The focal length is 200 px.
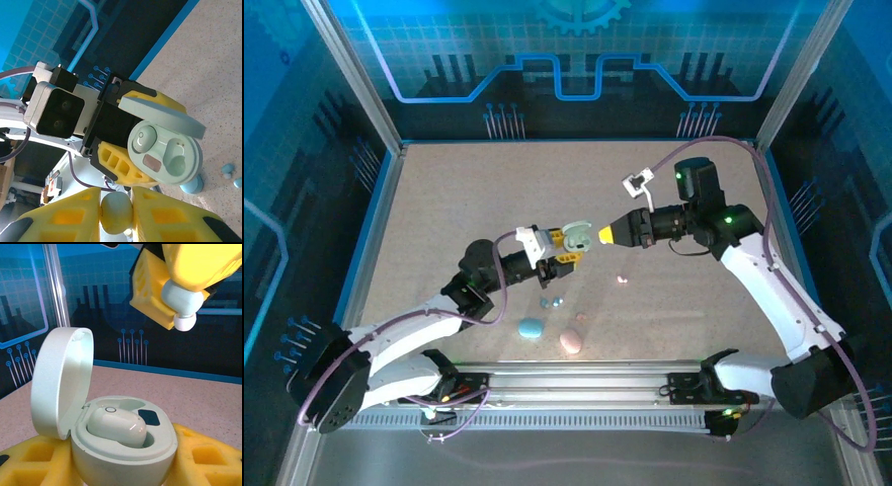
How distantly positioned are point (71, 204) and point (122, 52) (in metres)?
0.73

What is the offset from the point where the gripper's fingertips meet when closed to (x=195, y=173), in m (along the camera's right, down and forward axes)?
(0.049, -0.002, 0.033)

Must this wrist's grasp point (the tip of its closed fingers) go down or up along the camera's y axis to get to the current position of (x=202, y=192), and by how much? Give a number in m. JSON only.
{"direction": "down", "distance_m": 0.103}

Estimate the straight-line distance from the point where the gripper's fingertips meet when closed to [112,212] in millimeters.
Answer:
13

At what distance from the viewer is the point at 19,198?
8.474 feet

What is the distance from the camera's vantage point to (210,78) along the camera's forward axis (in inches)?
18.88

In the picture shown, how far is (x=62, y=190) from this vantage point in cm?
83.3

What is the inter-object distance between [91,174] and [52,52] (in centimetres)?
45.8

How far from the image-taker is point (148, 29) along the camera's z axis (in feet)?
2.37

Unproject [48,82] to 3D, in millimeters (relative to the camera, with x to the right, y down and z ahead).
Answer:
(-64, -34, 172)

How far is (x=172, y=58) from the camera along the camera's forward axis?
0.62 metres

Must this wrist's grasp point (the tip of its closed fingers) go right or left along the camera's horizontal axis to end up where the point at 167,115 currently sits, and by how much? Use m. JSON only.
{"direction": "right", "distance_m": 0.027}

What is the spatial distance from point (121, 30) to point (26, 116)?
63.0 cm

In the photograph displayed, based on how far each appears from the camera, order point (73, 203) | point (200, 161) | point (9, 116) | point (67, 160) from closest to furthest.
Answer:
1. point (73, 203)
2. point (200, 161)
3. point (9, 116)
4. point (67, 160)

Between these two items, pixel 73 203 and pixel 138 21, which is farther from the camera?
pixel 138 21

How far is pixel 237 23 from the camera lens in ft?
1.59

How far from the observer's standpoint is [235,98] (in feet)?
1.35

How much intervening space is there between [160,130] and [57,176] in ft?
2.65

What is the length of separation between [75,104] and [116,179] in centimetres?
7.4

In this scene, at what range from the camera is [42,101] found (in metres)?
0.15

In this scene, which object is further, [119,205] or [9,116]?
[9,116]

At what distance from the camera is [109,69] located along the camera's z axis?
77.1 cm

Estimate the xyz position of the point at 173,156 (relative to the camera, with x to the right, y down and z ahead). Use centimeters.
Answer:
(3.6, 2.5, 13.6)

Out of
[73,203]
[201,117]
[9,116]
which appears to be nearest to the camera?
[73,203]

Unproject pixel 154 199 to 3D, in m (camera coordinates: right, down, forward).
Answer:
(0.013, 0.030, 0.075)

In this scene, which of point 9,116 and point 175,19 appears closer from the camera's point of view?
point 9,116

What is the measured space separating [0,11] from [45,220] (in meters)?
0.71
